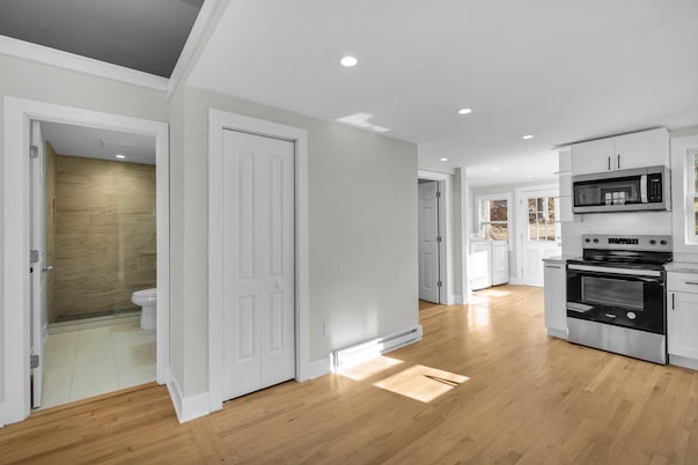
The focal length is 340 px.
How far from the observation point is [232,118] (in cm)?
252

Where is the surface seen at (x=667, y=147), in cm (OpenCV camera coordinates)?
(319, -85, 338)

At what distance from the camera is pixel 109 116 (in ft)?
8.30

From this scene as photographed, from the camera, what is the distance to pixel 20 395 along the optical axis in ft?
7.33

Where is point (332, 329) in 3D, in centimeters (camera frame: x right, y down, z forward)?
(-15, 90, 313)

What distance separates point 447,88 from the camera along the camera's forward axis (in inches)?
96.0

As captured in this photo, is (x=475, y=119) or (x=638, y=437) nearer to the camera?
(x=638, y=437)

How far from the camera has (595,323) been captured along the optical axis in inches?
139

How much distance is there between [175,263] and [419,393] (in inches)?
85.0

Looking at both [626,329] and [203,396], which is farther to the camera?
[626,329]

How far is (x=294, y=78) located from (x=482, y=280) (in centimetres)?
596

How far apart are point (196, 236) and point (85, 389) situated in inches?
65.3

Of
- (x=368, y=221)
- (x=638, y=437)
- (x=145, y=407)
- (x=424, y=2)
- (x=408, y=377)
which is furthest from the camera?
(x=368, y=221)

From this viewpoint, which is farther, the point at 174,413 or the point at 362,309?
the point at 362,309

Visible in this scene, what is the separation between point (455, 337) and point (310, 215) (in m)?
2.34

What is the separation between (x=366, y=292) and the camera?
3.42 metres

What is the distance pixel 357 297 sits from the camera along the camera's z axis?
11.0 feet

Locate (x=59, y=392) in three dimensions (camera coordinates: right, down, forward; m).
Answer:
(-2.28, 1.26, 2.64)

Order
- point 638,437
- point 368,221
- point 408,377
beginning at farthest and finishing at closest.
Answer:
1. point 368,221
2. point 408,377
3. point 638,437

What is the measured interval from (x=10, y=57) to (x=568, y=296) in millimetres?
5259

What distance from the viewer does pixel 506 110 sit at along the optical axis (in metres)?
2.90

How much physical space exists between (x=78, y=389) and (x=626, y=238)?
5.52 m

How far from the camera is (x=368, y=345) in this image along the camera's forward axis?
3.33m
